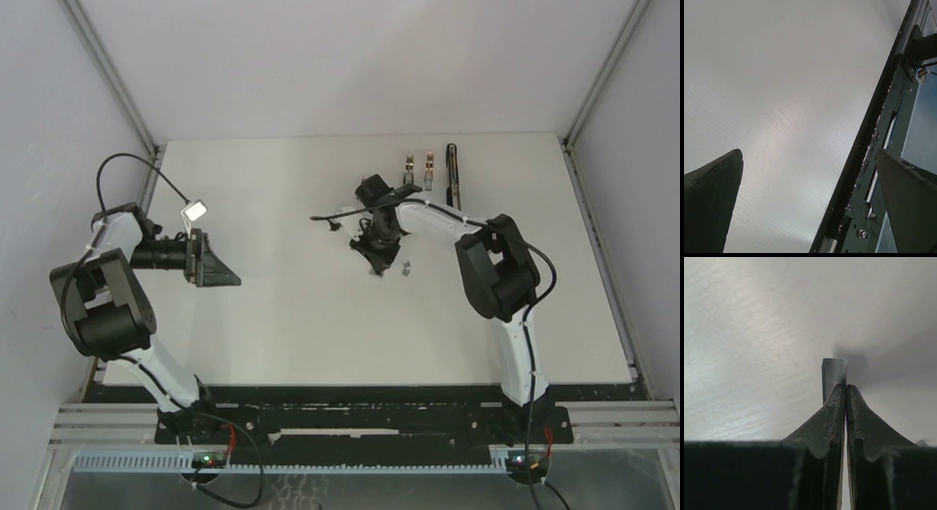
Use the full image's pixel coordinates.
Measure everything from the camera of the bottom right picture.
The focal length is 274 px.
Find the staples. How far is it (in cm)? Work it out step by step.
Location: (833, 371)
Opposite edges: (822, 381), (846, 380)
Apparent size = sqrt((846 - 822)**2 + (381 - 380)**2) = 24 px
Actual size ~ 1.4 cm
Distance from the camera = focal length * actual size / apparent size = 274 * 1.4 / 24 = 16.0 cm
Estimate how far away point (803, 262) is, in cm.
12.4
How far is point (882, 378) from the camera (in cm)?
15.1
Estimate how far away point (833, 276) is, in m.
0.125
